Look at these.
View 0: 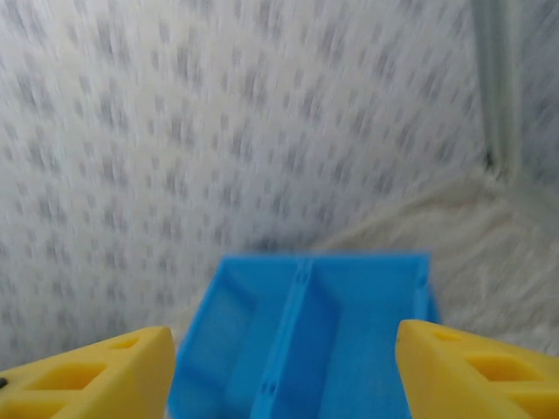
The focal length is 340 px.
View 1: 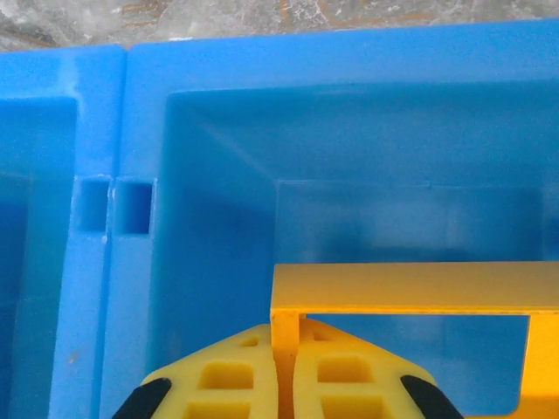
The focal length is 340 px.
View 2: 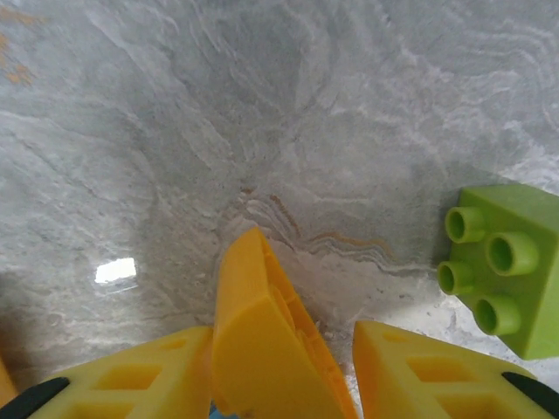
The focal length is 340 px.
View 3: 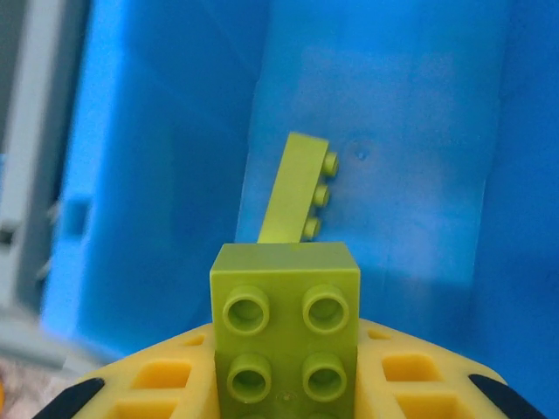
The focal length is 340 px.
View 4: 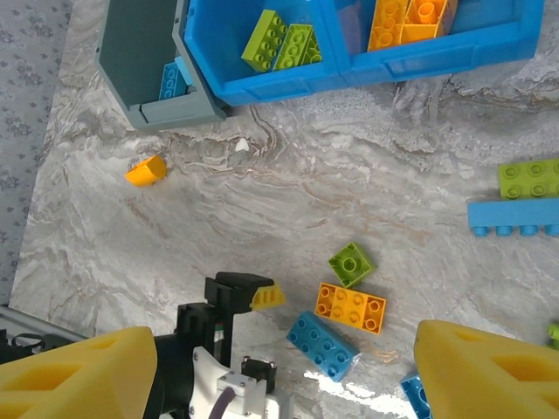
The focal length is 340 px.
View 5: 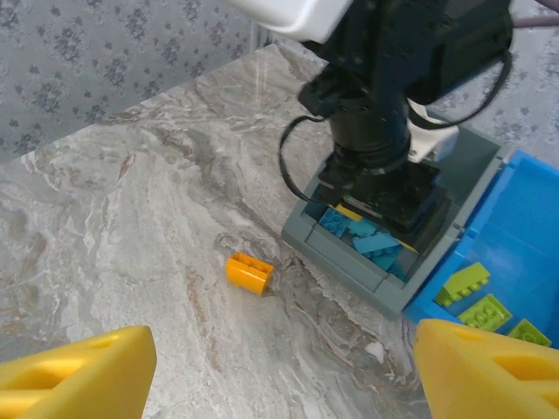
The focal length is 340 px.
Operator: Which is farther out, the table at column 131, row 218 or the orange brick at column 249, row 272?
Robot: The table
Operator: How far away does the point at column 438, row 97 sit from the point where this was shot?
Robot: 0.233 m
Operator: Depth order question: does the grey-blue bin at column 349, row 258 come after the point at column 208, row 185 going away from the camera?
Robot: No
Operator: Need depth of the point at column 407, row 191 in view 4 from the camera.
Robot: 0.322 m
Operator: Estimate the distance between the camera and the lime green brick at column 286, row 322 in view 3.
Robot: 0.068 m
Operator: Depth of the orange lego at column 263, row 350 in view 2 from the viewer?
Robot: 0.067 m
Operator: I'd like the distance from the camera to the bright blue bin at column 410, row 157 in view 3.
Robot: 0.176 m
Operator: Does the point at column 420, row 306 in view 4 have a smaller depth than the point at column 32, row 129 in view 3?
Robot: No
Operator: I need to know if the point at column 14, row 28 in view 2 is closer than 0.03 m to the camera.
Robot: No
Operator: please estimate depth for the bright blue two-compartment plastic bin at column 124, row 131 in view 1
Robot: 0.080 m
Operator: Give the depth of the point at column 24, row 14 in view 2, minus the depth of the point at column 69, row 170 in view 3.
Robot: -0.023 m
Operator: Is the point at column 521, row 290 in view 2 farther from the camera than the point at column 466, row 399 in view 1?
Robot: No
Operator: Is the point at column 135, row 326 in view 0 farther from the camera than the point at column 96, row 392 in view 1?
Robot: Yes
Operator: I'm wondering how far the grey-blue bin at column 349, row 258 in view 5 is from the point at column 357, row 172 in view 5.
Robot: 0.124 m
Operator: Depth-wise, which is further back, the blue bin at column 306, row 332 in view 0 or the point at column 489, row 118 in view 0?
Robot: The point at column 489, row 118 in view 0
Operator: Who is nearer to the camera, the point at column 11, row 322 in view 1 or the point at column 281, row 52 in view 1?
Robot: The point at column 281, row 52 in view 1
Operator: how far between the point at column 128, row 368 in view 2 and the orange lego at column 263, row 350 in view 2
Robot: 0.029 m
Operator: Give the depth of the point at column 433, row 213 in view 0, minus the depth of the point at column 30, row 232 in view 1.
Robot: 0.333 m
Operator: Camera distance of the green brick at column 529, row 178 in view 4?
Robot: 0.259 m
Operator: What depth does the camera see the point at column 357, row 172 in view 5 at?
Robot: 0.266 m
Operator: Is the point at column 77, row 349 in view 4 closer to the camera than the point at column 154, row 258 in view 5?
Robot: Yes
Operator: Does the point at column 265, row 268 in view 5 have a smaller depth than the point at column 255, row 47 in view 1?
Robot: No
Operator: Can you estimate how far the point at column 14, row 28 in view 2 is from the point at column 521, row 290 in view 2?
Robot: 0.119 m
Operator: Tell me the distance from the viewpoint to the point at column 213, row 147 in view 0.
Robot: 0.487 m
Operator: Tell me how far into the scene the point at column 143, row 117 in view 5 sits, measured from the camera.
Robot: 0.557 m
